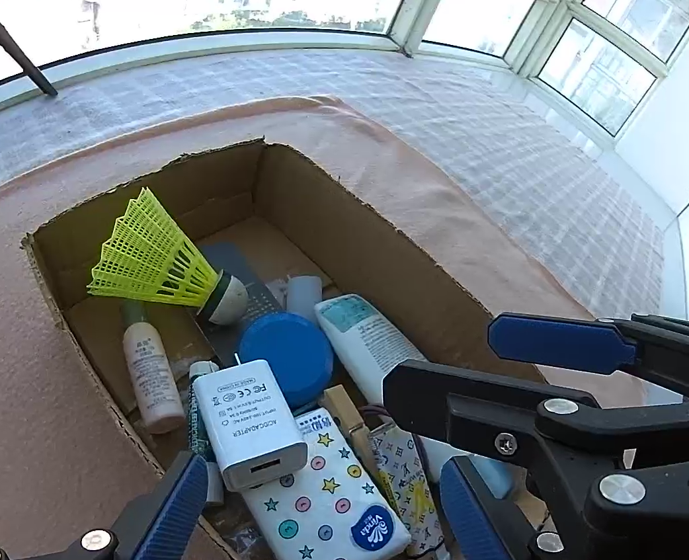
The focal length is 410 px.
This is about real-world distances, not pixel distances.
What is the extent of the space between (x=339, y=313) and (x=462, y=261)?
0.17 metres

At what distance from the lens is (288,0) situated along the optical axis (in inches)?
22.55

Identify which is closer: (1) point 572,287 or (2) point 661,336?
(2) point 661,336

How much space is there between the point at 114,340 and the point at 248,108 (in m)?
0.30

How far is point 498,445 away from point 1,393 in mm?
233

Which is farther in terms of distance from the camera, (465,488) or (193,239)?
(193,239)

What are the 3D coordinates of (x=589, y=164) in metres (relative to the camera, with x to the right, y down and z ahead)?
(0.561, -0.288, 0.797)

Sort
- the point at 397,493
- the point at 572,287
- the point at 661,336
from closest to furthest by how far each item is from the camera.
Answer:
1. the point at 661,336
2. the point at 397,493
3. the point at 572,287

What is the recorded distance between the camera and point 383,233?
0.24m

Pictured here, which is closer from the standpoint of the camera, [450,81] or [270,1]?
[270,1]

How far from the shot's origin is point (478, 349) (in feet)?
0.72

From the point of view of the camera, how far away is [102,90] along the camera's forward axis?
37.8cm

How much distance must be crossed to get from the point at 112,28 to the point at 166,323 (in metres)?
0.46

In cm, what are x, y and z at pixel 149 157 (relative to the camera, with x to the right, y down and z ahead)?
(-16.3, -11.1, 31.0)

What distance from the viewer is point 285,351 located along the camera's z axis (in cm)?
20.1

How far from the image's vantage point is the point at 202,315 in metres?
0.20

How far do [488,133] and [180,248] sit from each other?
584 millimetres

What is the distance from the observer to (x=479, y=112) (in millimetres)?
688

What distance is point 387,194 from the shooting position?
1.224 ft

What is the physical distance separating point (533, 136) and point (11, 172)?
83.3cm

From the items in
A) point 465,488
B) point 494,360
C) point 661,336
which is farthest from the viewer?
point 494,360

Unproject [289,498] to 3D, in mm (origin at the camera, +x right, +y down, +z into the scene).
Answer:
(-22, 87, 145)

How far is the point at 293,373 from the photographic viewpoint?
196 millimetres
